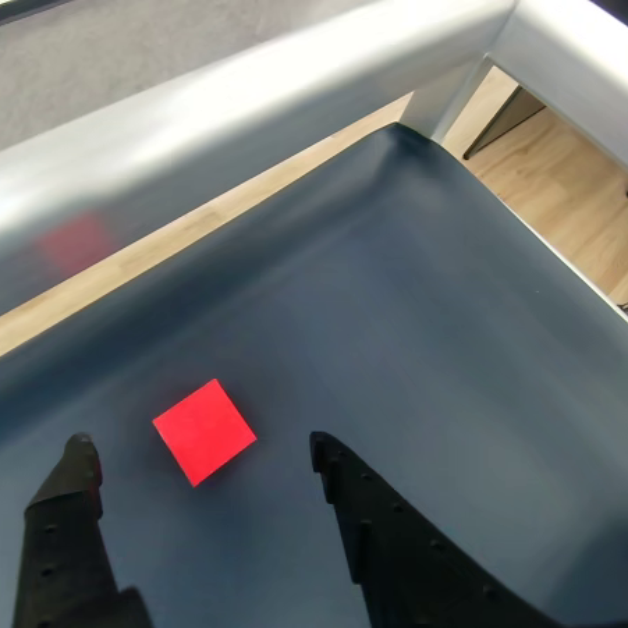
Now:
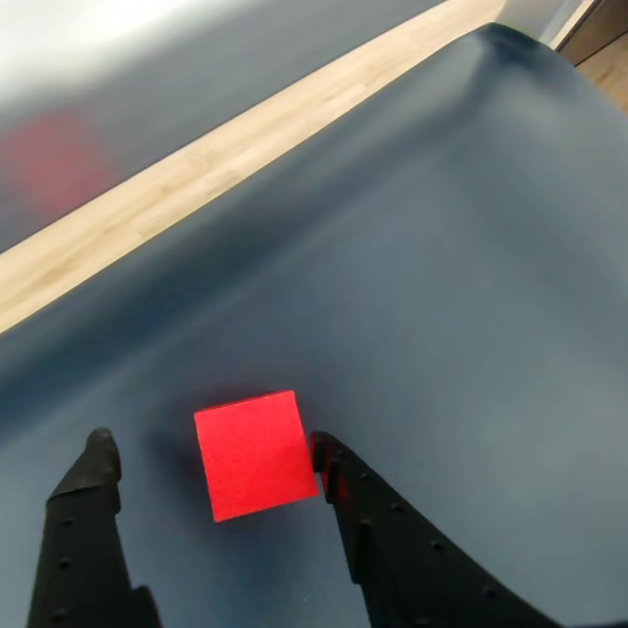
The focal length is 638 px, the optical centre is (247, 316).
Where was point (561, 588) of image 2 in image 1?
out of view
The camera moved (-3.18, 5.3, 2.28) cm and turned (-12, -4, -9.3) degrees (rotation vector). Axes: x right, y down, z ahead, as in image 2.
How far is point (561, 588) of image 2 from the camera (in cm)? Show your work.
In image 1: out of view, so can't triangulate
Depth by eye: about 16.4 cm
